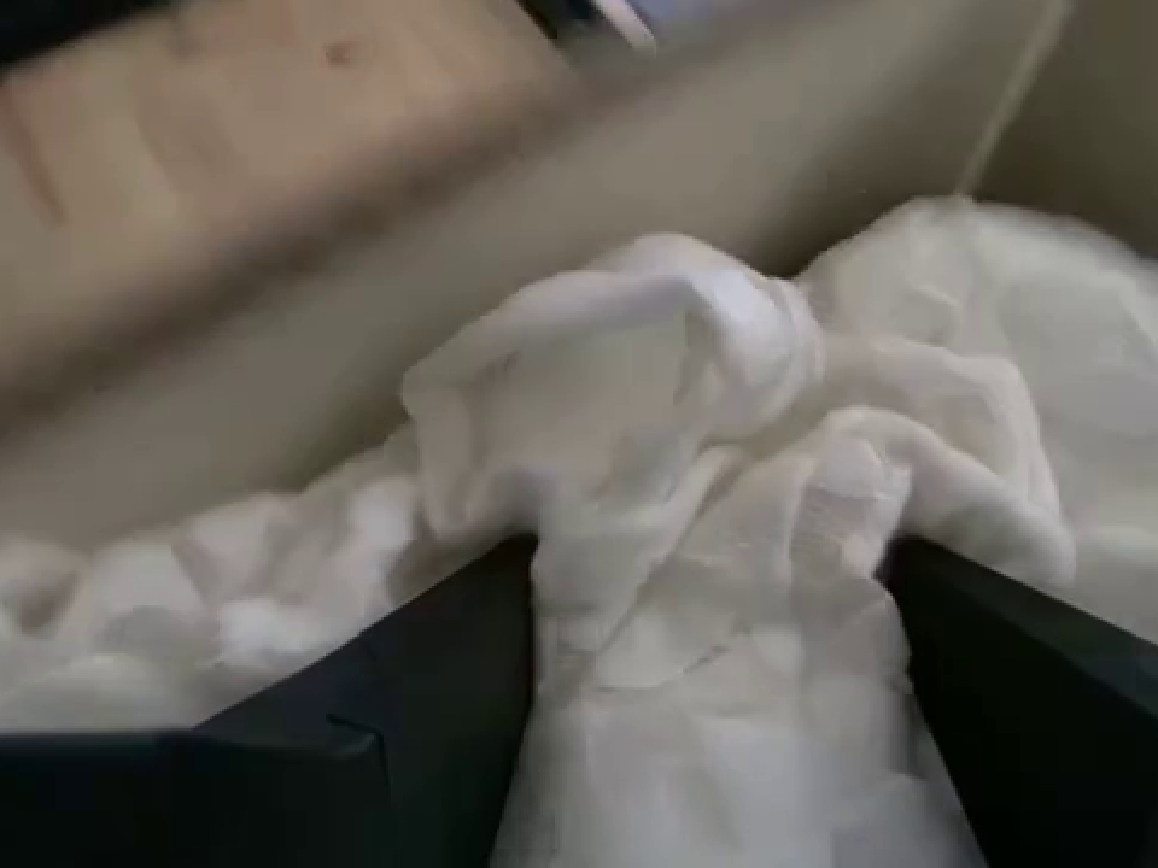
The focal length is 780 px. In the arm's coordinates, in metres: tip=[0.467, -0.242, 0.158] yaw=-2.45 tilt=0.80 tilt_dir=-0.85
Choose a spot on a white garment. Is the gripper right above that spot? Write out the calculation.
White garment: pixel (683, 362)
Spot straight below the gripper: (711, 570)
Offset right in the image ≈ -0.005 m
Offset up in the image ≈ 0.019 m
Image right, in the arm's axes = (cos(yaw), sin(yaw)) = (cos(-2.45), sin(-2.45)) = (-0.770, -0.638)
Image up, in the arm's axes = (-sin(yaw), cos(yaw)) = (0.638, -0.770)
Move = offset right · image right + offset up · image up = -0.005 · (-0.770, -0.638) + 0.019 · (0.638, -0.770) = (0.016, -0.011) m
New position = tip + move = (0.467, -0.242) + (0.016, -0.011) = (0.483, -0.253) m
Length of the move = √(0.016² + (-0.011)²) = 0.019 m
Lined up (within 0.02 m)? 0.019 < 0.02, so yes
